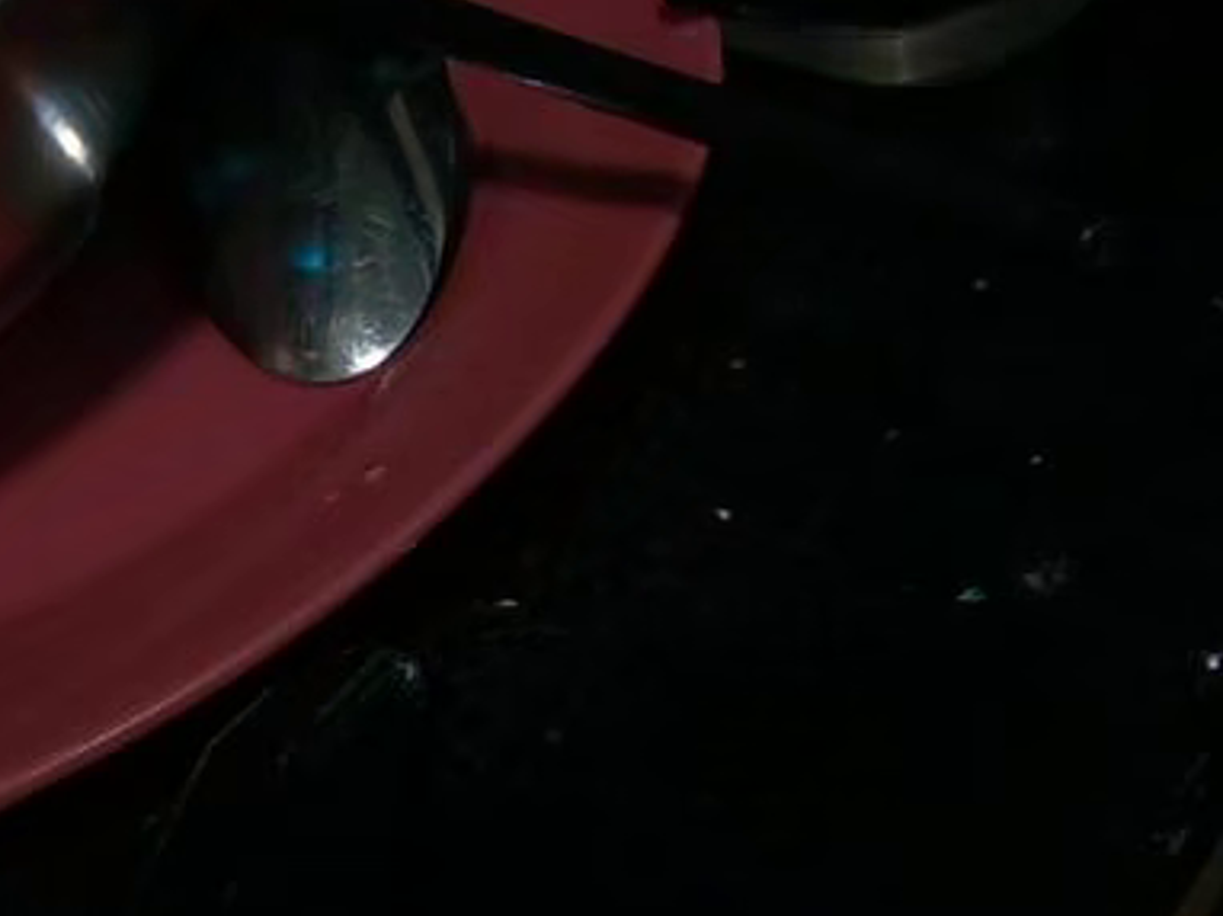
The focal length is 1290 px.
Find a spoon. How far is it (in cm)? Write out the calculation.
Location: (318, 200)
Edge pixels: (181, 194), (458, 223)
Size in pixels = √((458 - 181)² + (223 - 194)²) = 279 px
True size ≈ 3.7 cm
Distance = focal length × true size / size in pixels = 1290 × 3.7 / 279 = 17.1 cm
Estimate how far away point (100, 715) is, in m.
0.114
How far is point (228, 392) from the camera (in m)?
0.157
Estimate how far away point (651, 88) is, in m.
0.153
